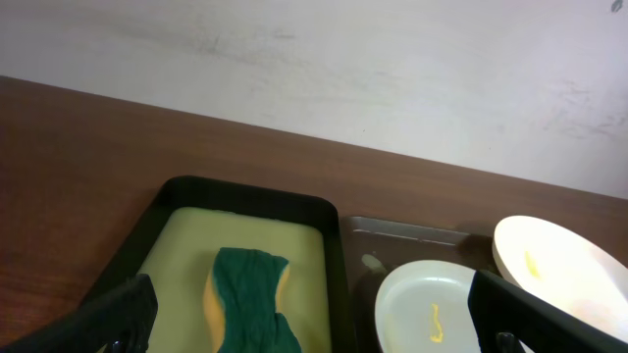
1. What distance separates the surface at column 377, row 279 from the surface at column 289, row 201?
12.9 cm
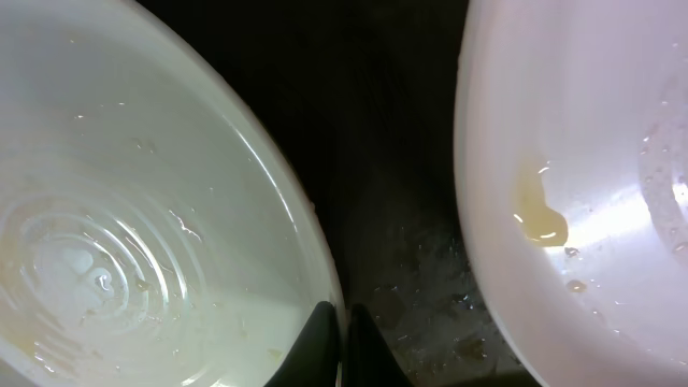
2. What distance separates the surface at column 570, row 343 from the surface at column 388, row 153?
6.7 cm
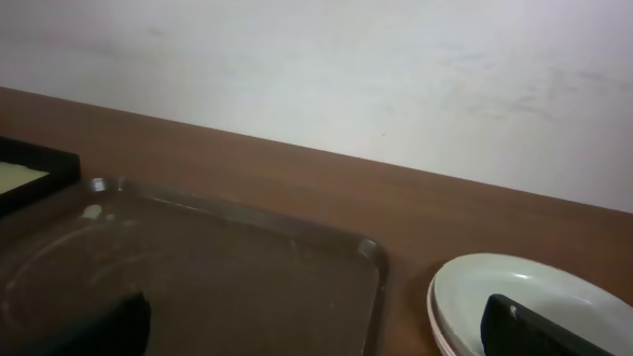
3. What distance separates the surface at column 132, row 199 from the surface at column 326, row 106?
34.8 cm
